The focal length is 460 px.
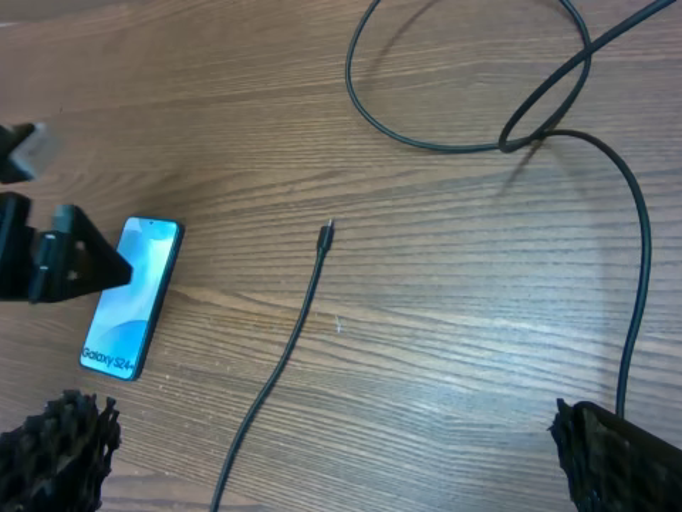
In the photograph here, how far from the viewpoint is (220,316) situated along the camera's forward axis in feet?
1.370

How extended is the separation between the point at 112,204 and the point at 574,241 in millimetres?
460

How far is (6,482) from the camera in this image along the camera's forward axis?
0.065m

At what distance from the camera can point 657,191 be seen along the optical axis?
1.053 ft

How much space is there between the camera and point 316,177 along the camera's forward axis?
0.425m

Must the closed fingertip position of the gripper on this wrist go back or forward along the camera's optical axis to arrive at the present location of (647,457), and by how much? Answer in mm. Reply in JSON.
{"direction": "back", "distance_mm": 24}

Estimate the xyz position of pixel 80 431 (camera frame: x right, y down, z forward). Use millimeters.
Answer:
(-47, 31, 82)

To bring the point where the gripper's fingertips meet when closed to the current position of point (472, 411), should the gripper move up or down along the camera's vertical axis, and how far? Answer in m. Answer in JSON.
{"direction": "down", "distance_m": 0.075}

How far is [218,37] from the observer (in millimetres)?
529

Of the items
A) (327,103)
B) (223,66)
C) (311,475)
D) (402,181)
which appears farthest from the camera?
(223,66)

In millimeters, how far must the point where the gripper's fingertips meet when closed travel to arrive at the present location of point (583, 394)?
268

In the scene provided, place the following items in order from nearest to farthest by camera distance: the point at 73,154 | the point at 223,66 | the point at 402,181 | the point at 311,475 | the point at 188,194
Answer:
the point at 311,475, the point at 402,181, the point at 188,194, the point at 223,66, the point at 73,154

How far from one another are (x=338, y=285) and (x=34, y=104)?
53.0 cm

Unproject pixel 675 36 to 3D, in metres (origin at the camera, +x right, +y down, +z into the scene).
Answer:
(0.256, -0.168, 0.347)

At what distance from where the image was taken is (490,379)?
324 millimetres

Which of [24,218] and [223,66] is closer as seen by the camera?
[24,218]

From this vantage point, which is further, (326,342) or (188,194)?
(188,194)

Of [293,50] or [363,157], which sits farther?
[293,50]

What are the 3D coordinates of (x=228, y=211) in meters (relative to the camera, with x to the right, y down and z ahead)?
(-0.110, -0.044, 0.450)

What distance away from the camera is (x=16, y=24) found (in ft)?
2.298

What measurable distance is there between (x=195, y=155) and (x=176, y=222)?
79 mm

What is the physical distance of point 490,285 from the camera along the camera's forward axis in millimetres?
343

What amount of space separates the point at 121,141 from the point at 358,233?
1.073 feet

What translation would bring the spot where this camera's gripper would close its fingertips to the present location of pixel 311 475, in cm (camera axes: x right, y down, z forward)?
(-2.2, 13.2, 25.4)

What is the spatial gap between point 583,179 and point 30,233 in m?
0.389

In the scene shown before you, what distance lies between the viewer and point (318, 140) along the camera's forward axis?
43.6cm

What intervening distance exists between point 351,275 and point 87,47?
51.4 centimetres
